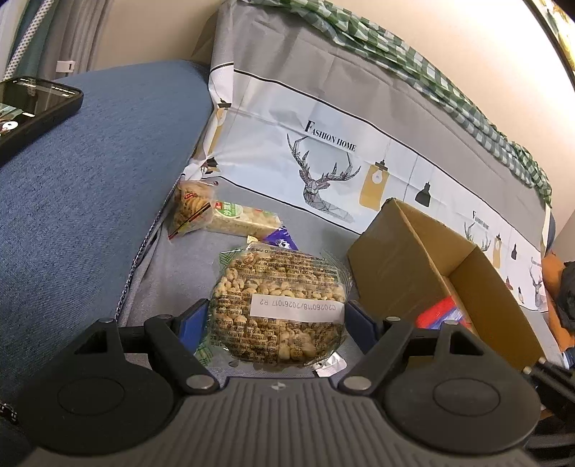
- How much distance separates the camera from the grey sofa seat @ [172, 266]? Don't guess: give 'unknown' if it isn't shown.
- 28.2cm
- cracker bag visible? (yes/no)
- yes
